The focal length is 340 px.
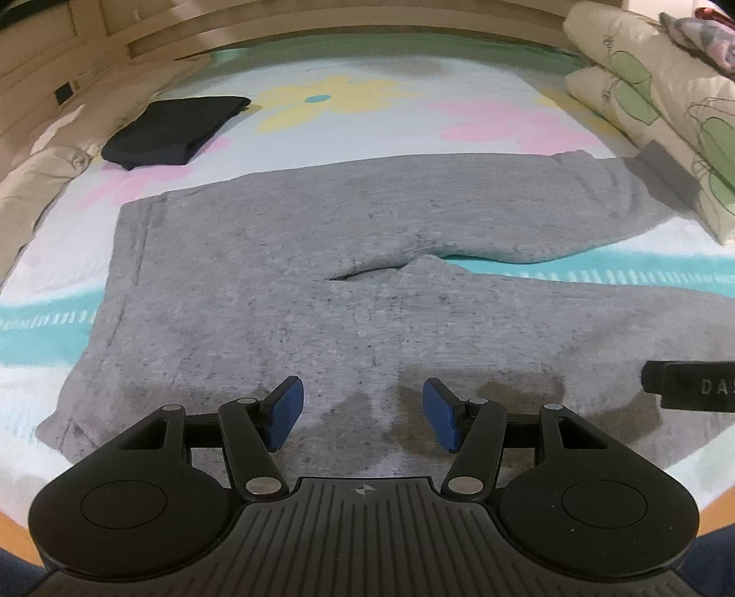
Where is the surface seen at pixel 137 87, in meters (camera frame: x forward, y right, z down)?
(0.592, -0.594, -0.592)

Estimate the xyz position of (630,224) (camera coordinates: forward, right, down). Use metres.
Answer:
(0.315, 0.325, -0.111)

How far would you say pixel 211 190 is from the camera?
34.3cm

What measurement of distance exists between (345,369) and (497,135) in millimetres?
411

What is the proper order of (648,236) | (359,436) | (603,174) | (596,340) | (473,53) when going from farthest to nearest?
1. (473,53)
2. (603,174)
3. (648,236)
4. (596,340)
5. (359,436)

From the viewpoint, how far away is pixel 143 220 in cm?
31.7

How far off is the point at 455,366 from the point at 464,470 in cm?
16.8

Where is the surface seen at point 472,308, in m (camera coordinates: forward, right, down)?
(0.253, 0.081, -0.005)

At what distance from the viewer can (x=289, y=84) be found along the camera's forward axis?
580mm

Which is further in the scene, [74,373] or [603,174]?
[603,174]

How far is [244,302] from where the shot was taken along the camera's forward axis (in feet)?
0.820

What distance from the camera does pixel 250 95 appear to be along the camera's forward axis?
0.560 metres

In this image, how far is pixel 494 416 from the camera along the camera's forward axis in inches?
3.64

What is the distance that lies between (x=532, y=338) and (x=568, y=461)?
194mm

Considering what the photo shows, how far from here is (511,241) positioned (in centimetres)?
29.2

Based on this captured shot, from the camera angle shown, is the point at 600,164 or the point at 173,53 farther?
the point at 173,53

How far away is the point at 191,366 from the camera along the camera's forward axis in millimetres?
217

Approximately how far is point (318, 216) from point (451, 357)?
0.604ft

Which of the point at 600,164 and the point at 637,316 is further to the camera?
the point at 600,164

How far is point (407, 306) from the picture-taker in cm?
25.2

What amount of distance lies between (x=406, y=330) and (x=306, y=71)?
0.700 m

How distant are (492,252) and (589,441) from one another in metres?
0.233

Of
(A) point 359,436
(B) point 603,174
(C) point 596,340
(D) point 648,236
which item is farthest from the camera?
(B) point 603,174
